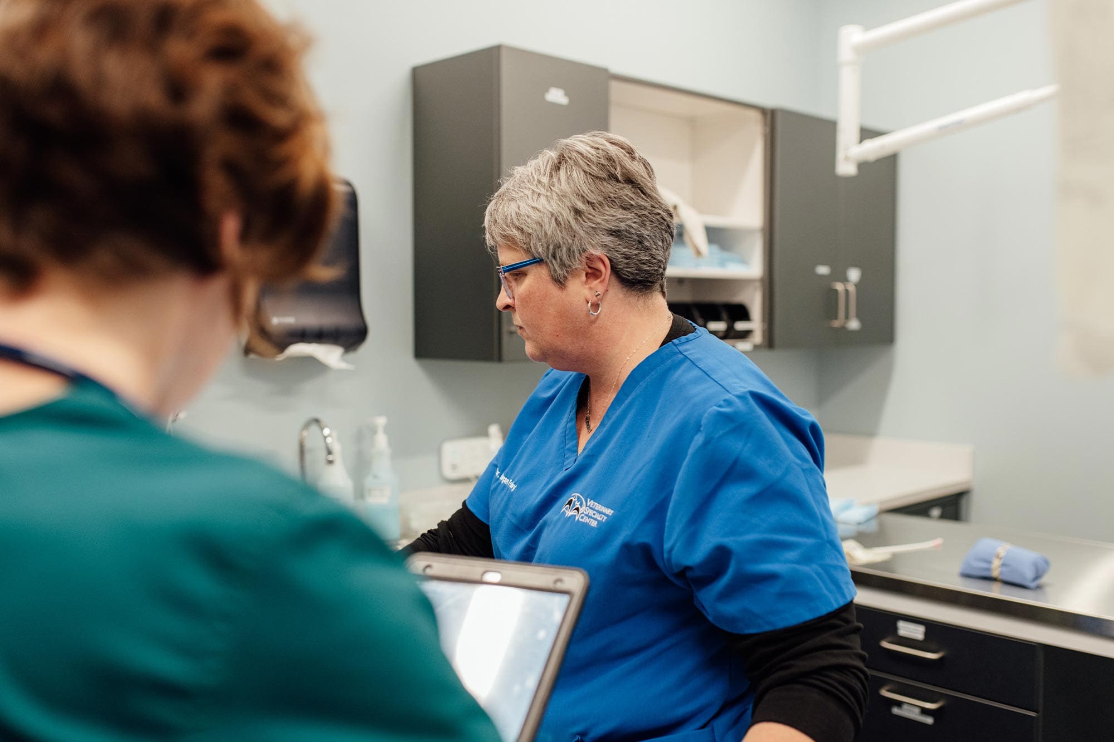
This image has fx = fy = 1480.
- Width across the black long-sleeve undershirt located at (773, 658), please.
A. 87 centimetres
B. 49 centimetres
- B. 49 centimetres
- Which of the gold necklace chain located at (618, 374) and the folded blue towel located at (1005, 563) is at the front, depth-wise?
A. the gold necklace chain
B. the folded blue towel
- A. the gold necklace chain
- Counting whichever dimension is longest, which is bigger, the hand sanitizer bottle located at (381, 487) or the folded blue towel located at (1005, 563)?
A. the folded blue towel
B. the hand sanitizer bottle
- B. the hand sanitizer bottle
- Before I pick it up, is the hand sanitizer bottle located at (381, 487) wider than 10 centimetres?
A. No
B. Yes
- A. No
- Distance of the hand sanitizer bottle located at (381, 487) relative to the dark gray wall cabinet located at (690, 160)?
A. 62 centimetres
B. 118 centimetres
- B. 118 centimetres
